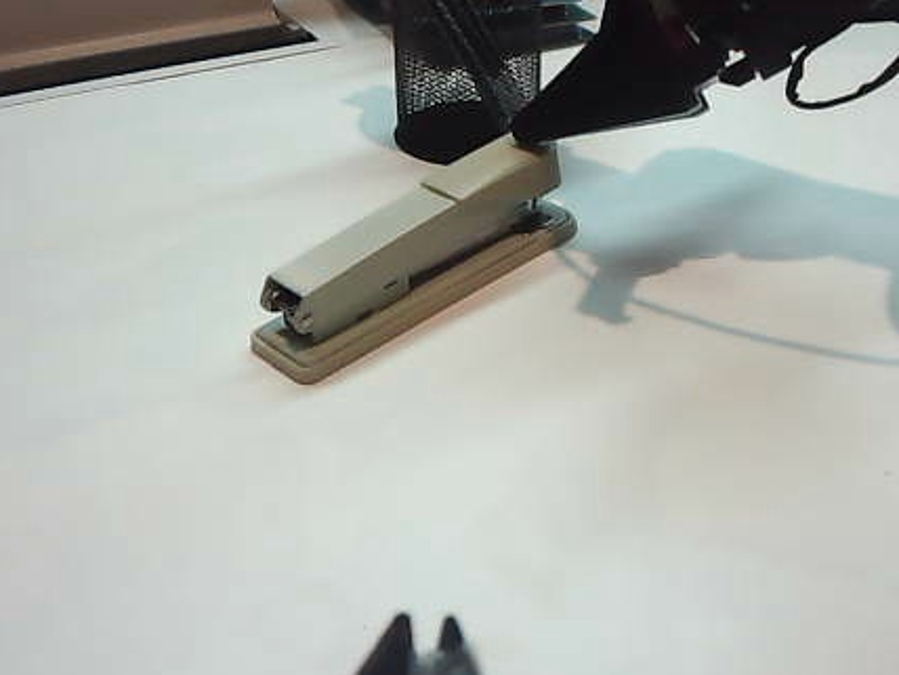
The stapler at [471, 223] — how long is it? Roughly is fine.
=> 0.15 metres
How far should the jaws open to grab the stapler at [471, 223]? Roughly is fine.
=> 0.05 metres
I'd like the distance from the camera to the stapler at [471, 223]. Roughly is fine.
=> 0.40 metres
